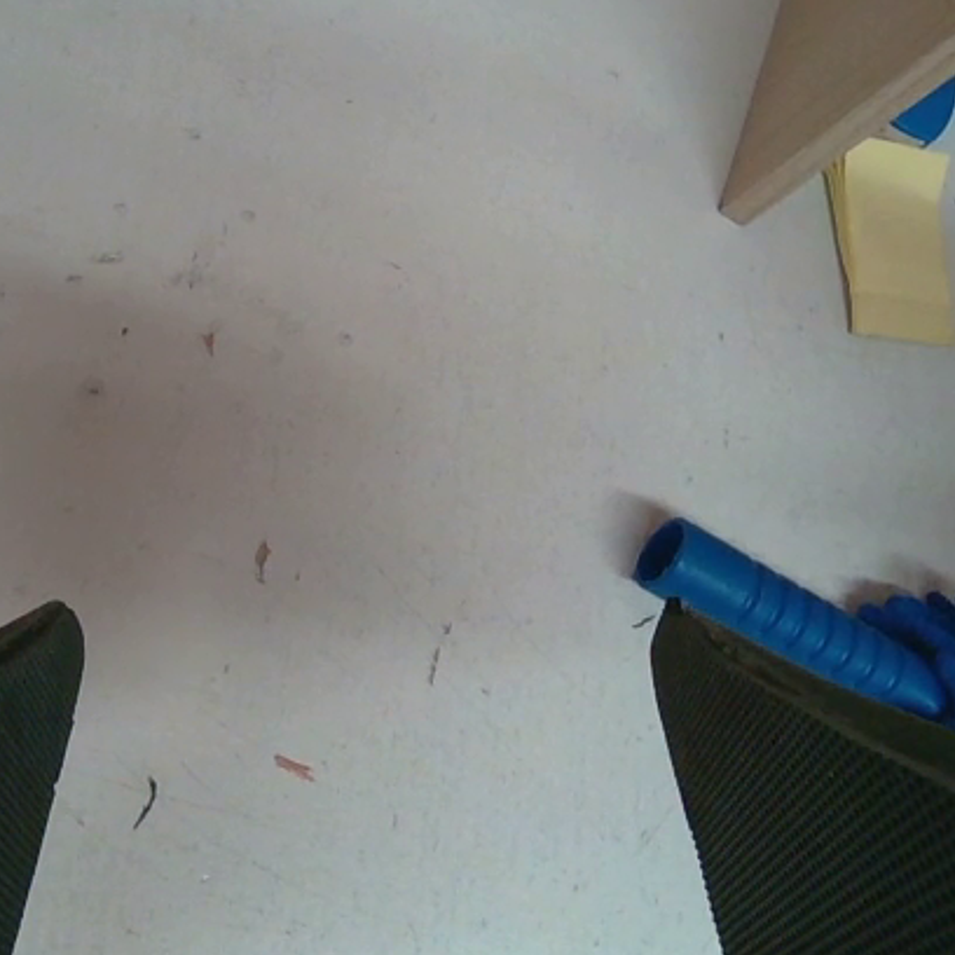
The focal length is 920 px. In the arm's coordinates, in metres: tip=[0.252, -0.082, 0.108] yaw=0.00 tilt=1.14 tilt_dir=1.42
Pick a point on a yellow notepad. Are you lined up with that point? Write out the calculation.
Yellow notepad: pixel (885, 186)
Spot straight below the gripper: (244, 669)
Gap right in the image ≈ 0.233 m
Gap up in the image ≈ 0.184 m
Image right, in the arm's axes = (cos(yaw), sin(yaw)) = (cos(0.00), sin(0.00)) = (1.000, 0.000)
Image up, in the arm's axes = (-sin(yaw), cos(yaw)) = (0.000, 1.000)
Move = gap right × image right + gap up × image up = 0.233 × (1.000, 0.000) + 0.184 × (0.000, 1.000) = (0.233, 0.184) m
Target = tip + move = (0.252, -0.082) + (0.233, 0.184) = (0.485, 0.102) m
Length of the move = √(0.233² + 0.184²) = 0.297 m
Lined up (within 0.02 m)? 0.297 ≥ 0.02, so no
